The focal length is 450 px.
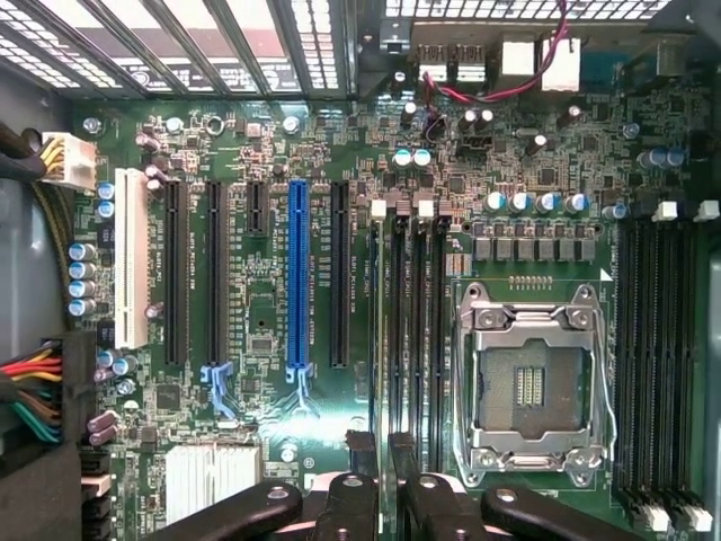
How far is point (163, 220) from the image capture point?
223mm

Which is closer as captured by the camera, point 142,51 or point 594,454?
point 142,51

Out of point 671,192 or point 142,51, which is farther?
point 671,192

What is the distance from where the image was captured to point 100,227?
0.728ft

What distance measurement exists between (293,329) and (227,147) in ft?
0.32

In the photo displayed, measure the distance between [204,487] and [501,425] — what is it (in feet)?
0.50

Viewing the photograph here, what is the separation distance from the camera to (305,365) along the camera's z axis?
0.22m

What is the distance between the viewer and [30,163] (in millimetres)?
179

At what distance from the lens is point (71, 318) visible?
0.22 m

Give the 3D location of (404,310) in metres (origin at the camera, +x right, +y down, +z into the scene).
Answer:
(0.023, 0.018, 0.224)

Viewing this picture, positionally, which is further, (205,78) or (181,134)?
(181,134)

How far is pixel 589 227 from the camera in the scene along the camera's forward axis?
0.737 ft

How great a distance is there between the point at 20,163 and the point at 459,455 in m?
0.24

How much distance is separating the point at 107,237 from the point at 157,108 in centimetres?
7.0

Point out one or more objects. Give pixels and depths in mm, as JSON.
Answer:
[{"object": "socket", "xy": [531, 382], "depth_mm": 224}]

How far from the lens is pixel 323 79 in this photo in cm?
20.1

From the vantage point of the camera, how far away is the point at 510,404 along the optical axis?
0.733 ft

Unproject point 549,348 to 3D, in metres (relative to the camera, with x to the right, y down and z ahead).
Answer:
(0.095, 0.037, 0.222)
